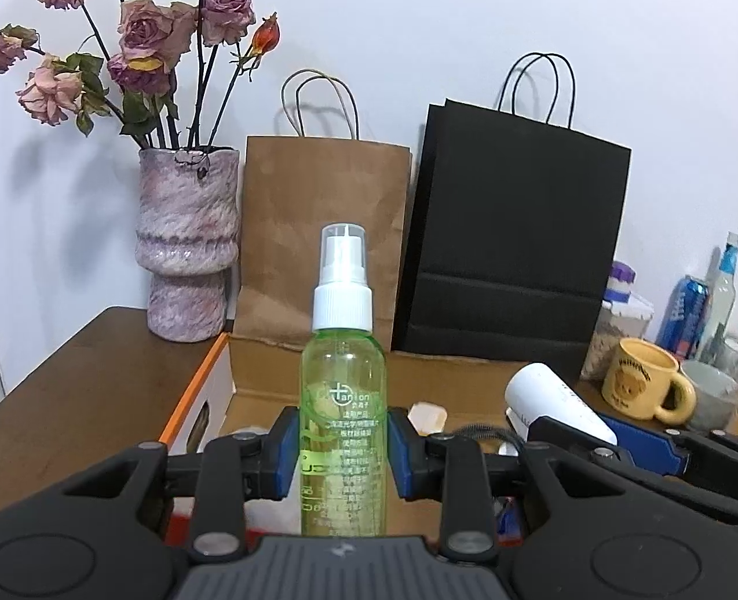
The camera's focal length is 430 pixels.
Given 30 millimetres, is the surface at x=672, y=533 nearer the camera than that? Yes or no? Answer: No.
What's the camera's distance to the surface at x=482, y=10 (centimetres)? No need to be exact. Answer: 48 centimetres.
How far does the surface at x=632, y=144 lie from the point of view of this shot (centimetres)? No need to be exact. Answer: 55 centimetres.
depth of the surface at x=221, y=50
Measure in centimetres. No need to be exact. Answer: 49 centimetres.
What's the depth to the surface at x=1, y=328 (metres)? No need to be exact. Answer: 0.62 metres.
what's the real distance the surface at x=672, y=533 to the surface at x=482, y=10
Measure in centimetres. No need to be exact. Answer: 62 centimetres.
